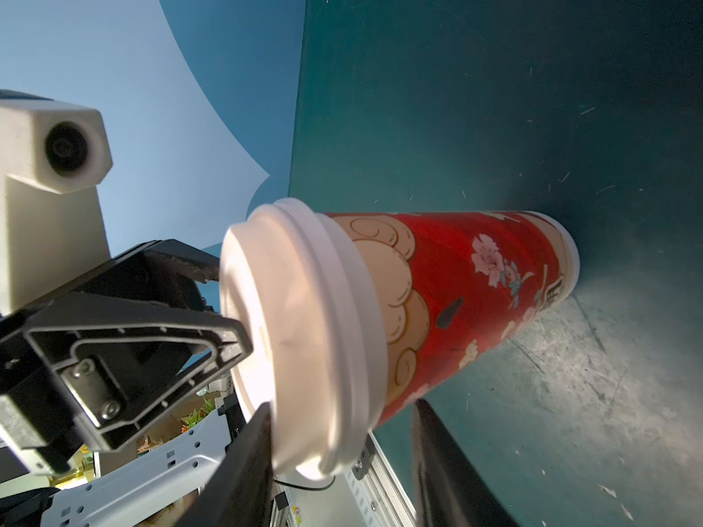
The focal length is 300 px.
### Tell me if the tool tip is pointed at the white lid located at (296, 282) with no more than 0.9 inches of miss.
No

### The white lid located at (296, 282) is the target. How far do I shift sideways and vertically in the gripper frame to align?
Left by 0.4 inches, up by 1.9 inches

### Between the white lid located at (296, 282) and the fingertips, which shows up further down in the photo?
The fingertips

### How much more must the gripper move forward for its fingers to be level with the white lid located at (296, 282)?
0.2 inches

